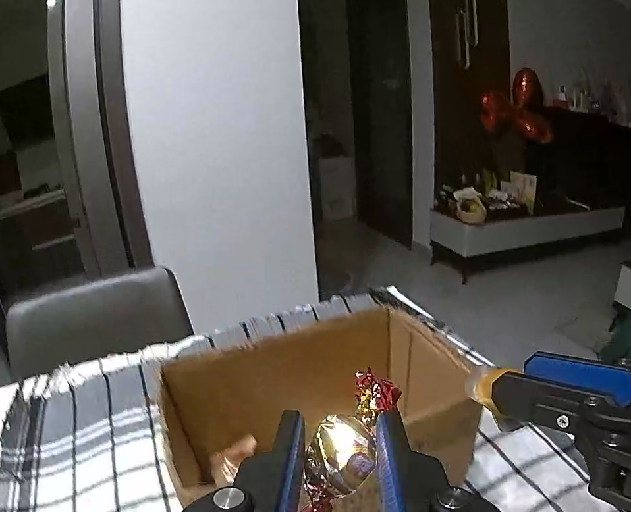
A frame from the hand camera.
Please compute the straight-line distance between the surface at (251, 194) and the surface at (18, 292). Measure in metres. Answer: 2.735 metres
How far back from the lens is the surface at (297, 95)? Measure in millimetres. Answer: Around 1326 millimetres.
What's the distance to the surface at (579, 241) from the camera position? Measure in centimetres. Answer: Its depth is about 283.1 centimetres.
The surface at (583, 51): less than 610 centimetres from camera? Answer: yes
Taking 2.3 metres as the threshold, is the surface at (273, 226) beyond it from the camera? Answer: no
